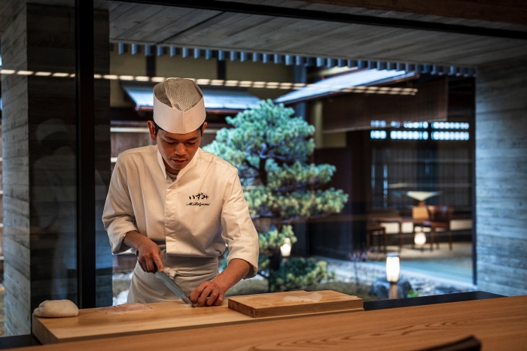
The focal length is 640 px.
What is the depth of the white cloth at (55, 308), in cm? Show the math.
Edge pixels: (33, 311), (78, 309)
Physical span ≈ 10.7 cm
Span in pixels = √((78 - 33)² + (311 - 309)²) = 45 px
Depth = focal length × physical span / span in pixels = 640 × 10.7 / 45 = 152.2 cm
